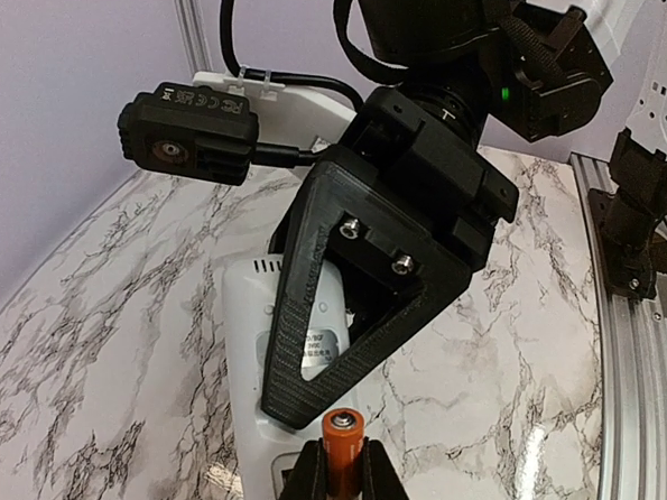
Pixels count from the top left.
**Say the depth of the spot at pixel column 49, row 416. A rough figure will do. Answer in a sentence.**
The distance between the lens and the spot at pixel column 49, row 416 is 282 mm.

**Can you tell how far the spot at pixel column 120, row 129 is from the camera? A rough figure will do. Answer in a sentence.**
As far as I can tell, the spot at pixel column 120, row 129 is 122 mm from the camera.

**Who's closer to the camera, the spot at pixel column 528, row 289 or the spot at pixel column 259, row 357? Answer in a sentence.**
Depth-wise, of the spot at pixel column 528, row 289 and the spot at pixel column 259, row 357, the nearer is the spot at pixel column 259, row 357.

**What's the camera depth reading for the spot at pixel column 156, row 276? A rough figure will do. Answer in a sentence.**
The photo places the spot at pixel column 156, row 276 at a depth of 413 mm.

